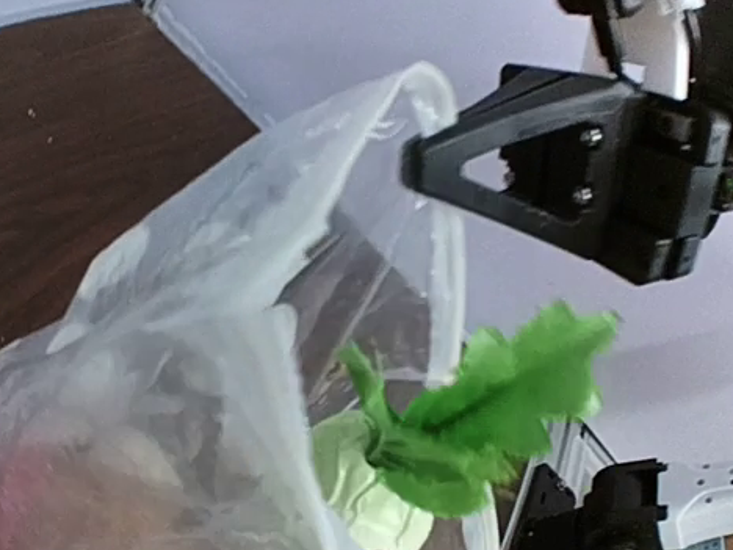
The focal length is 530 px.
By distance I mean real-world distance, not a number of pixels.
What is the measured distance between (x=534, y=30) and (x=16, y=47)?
49.5 cm

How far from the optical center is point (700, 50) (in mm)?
199

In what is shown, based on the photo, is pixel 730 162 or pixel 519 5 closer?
pixel 730 162

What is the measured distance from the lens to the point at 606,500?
1.240 feet

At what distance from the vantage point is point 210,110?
517 millimetres

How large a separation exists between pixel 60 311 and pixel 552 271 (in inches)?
18.81

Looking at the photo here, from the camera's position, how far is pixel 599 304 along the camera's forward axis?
54.8cm

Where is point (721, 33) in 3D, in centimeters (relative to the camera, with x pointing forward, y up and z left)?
(18.7, 11.2, -16.2)

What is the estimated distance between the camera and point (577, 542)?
0.39 metres

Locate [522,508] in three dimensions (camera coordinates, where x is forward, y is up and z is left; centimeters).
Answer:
(47.7, -23.2, -15.8)

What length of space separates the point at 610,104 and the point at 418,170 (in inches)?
2.84

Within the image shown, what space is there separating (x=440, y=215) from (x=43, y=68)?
1.443 feet

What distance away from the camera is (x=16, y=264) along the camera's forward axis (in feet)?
1.01

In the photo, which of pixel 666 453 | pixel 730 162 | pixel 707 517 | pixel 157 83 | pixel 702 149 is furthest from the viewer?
pixel 666 453

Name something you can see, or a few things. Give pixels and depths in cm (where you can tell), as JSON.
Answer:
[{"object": "zipper", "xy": [448, 287]}, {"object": "leafy green vegetable", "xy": [497, 397], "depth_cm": 10.7}, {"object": "pale green-white vegetable", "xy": [364, 481]}]

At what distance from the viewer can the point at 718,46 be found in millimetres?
191

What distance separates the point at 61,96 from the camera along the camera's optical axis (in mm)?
406
